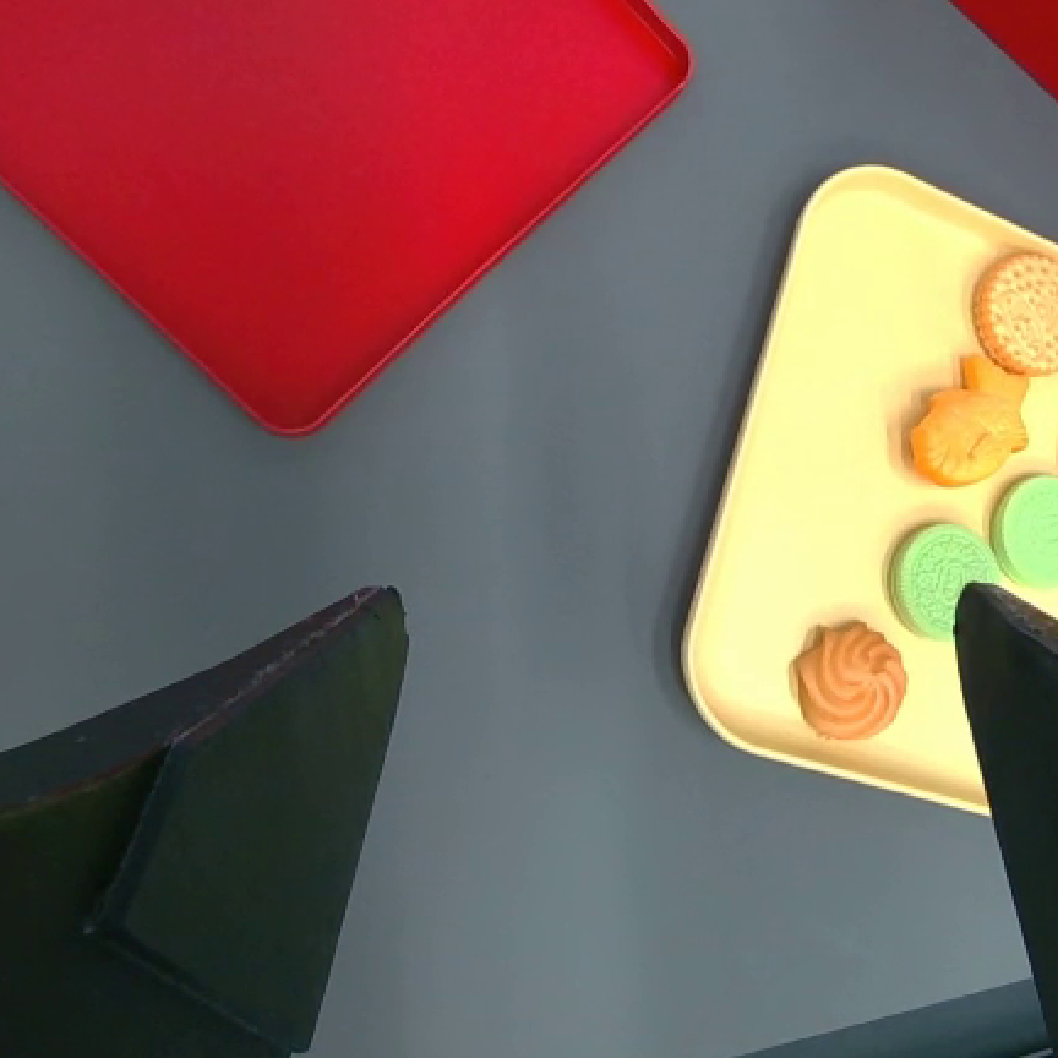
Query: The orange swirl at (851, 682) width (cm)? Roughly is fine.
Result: ~4 cm.
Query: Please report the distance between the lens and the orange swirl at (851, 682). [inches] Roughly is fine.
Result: ~13 in.
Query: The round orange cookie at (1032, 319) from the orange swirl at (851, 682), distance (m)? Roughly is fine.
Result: ~0.16 m.
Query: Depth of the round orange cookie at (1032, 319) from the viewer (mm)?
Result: ~373 mm.
